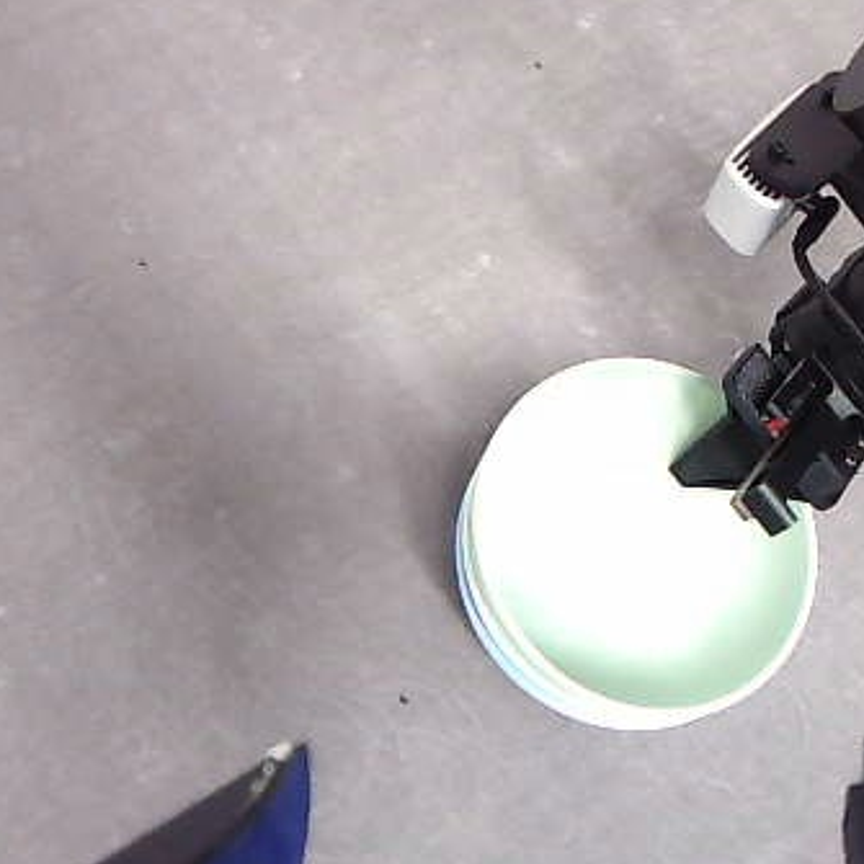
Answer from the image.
[INFO] the stacked bowls breadth (cm): 11.0
